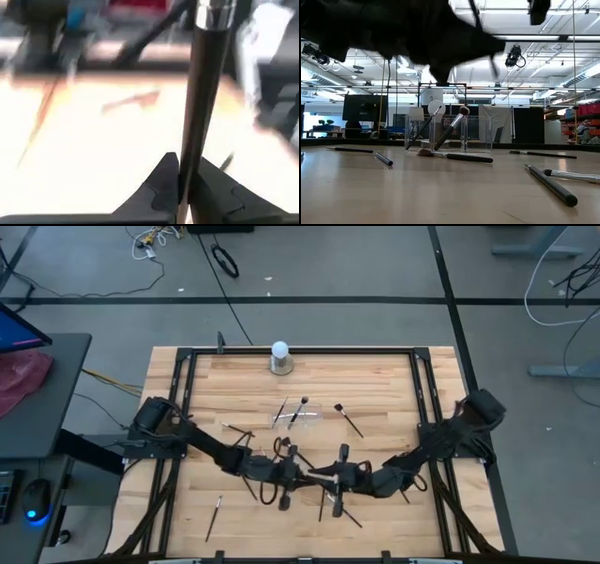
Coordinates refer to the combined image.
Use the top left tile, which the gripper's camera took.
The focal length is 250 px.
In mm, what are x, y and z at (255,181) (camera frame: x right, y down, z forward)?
(120, 78, 274)

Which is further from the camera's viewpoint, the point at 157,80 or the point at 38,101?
the point at 157,80

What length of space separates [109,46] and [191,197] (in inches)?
20.23

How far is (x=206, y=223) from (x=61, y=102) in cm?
35.7

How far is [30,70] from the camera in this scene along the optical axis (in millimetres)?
466

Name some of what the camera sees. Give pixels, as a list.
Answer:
- makeup brush (204, 97)

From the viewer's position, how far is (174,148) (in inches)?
12.39

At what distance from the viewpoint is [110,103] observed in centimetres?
40.0

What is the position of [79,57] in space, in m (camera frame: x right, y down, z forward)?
(-0.134, -0.104, 0.493)

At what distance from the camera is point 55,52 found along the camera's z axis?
47.3 centimetres

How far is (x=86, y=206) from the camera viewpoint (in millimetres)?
234

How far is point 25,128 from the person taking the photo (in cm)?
33.0

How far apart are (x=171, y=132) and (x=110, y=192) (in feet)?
0.415

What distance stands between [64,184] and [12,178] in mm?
55

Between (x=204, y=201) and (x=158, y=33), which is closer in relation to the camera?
(x=204, y=201)

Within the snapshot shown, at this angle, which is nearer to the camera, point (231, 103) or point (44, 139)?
point (44, 139)

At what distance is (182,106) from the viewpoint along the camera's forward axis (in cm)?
40.6

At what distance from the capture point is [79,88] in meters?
0.434
